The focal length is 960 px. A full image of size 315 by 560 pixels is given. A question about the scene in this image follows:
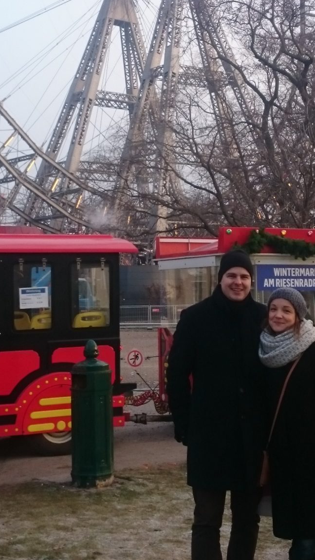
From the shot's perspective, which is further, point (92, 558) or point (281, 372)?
point (92, 558)

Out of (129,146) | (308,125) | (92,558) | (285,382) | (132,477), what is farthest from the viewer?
(129,146)

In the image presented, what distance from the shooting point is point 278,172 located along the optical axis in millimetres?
17991

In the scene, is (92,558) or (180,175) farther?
(180,175)

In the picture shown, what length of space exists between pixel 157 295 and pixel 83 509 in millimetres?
19711

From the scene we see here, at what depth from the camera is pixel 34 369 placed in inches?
401

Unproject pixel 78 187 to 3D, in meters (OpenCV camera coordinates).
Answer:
(-2.76, -3.23, 33.40)

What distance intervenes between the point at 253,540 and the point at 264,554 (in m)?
1.66

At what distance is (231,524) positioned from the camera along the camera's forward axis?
20.4 feet

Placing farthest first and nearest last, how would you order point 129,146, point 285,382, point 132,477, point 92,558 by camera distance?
point 129,146 > point 132,477 > point 92,558 > point 285,382

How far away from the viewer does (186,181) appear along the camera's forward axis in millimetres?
18290

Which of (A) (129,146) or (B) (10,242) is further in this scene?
(A) (129,146)

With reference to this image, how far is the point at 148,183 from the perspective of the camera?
20502 mm

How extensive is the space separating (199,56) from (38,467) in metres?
12.7

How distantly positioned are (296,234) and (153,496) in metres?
4.42

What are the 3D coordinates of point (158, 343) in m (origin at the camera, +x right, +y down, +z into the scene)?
(0.02, 0.82, 12.59)

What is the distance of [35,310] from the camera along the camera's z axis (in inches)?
404

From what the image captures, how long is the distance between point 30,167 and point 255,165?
15538 millimetres

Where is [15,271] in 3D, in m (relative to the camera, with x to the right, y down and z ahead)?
(-1.51, -0.10, 10.18)

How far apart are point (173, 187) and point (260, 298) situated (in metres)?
8.22

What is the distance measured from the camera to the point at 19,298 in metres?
10.2

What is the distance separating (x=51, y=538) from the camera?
6.78 m

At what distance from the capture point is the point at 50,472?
9.60 meters
